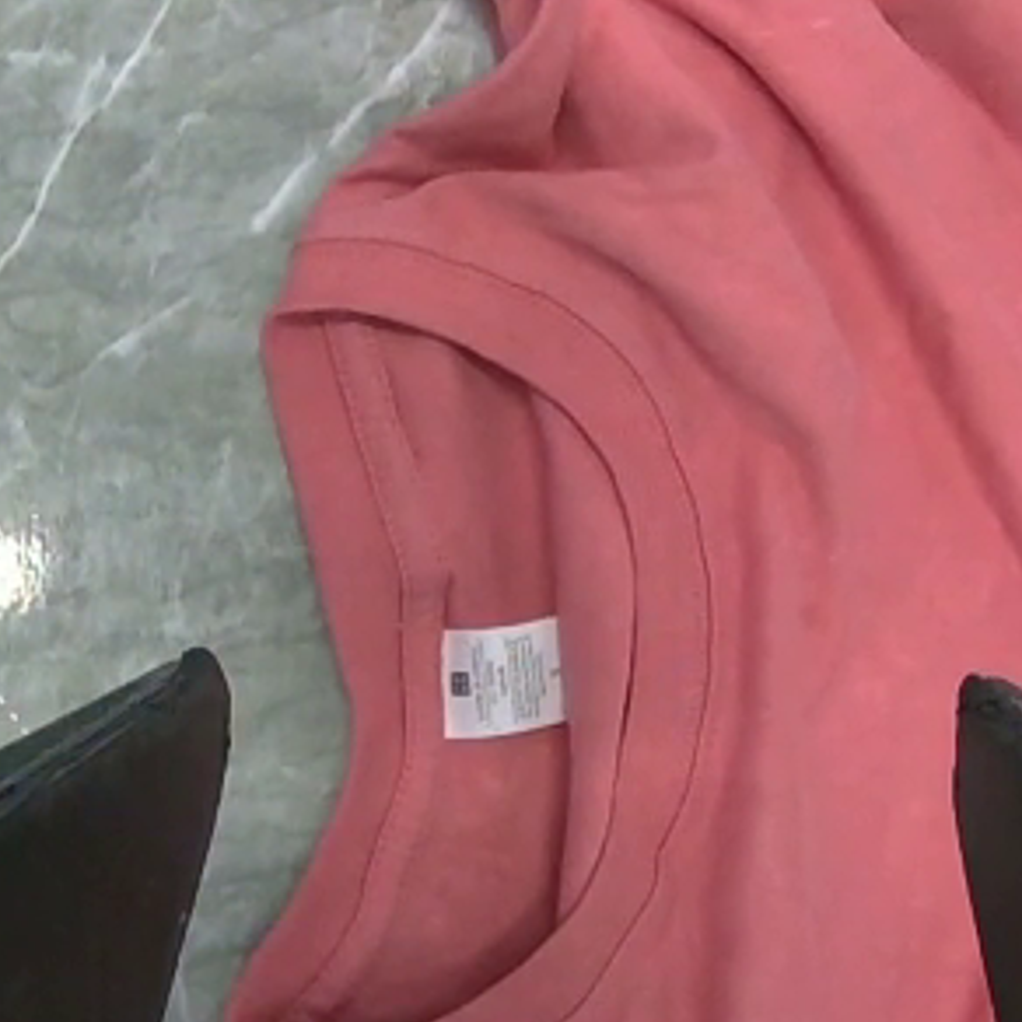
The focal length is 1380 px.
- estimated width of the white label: 3 centimeters
